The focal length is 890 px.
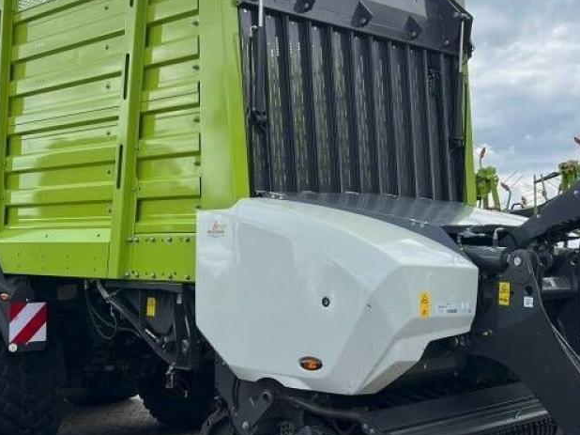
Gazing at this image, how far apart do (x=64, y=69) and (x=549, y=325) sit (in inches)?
116

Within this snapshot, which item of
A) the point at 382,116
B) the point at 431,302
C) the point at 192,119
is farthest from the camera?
the point at 382,116

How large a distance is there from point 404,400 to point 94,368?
2.65 m

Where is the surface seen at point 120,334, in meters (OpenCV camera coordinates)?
(-1.03, 0.71, 5.44)

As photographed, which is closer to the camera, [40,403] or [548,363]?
[548,363]

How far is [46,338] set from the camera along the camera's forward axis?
5290mm

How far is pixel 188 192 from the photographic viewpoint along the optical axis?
413 centimetres

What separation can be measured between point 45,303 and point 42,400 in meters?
0.61

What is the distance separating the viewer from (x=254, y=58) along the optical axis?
408cm

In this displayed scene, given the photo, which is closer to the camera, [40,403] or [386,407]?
[386,407]

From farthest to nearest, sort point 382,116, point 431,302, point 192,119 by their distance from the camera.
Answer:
point 382,116
point 192,119
point 431,302

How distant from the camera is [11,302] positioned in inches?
203

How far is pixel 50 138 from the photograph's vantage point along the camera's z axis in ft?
16.5

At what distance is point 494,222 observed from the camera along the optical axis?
4198 millimetres

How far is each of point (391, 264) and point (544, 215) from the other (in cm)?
75

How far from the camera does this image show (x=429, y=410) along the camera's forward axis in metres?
3.87

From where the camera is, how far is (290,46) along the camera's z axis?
14.6 ft

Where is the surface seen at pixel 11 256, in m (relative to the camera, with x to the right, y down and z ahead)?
(-1.59, 0.22, 5.19)

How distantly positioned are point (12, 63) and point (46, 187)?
83 centimetres

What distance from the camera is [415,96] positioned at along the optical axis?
5104 millimetres

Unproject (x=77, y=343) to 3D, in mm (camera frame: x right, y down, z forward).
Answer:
(-1373, 816, 5802)

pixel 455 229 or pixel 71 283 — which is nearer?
pixel 455 229

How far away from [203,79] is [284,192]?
64cm
